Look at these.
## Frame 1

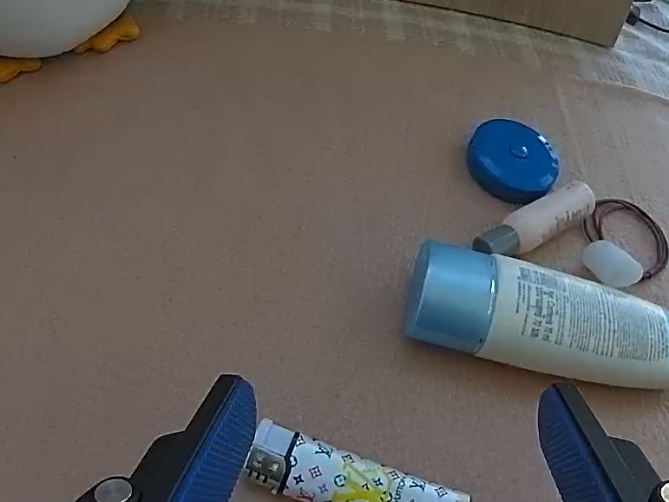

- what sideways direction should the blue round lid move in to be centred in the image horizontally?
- left
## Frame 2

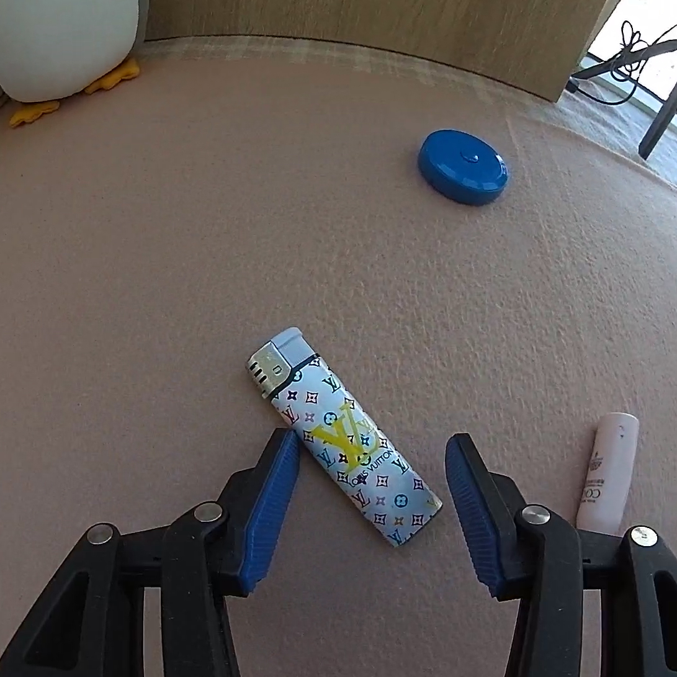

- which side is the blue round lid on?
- right
